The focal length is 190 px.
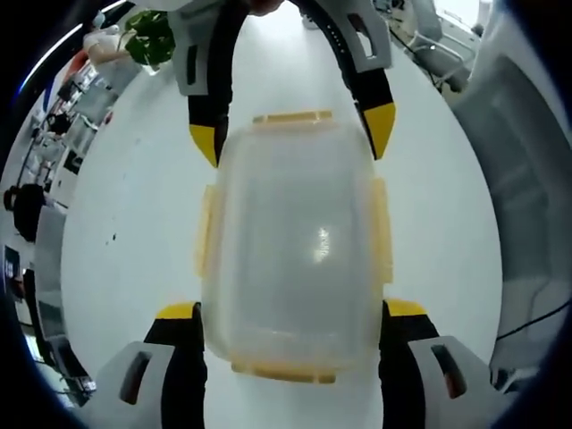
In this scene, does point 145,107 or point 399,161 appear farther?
point 145,107

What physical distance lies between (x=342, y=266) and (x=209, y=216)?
148mm

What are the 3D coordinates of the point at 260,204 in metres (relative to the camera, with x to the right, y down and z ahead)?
(-0.032, -0.011, 0.199)

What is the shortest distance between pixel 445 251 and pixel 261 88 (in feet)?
1.096

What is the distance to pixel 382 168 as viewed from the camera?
0.183 m

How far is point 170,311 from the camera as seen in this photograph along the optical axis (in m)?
0.078

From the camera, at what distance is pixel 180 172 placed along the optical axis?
22.6cm

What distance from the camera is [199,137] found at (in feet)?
0.380

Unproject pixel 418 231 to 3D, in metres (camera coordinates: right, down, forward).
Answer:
(0.127, 0.016, 0.158)

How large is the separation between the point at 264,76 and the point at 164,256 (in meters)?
0.321

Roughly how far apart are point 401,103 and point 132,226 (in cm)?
44.5

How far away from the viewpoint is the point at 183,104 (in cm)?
28.6

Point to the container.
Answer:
(293, 241)

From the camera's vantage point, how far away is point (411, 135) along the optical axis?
18.9 centimetres

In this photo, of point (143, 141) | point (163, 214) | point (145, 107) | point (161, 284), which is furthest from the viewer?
point (145, 107)

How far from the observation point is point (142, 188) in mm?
235

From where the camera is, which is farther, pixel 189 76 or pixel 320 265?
pixel 320 265

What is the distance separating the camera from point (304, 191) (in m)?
0.197
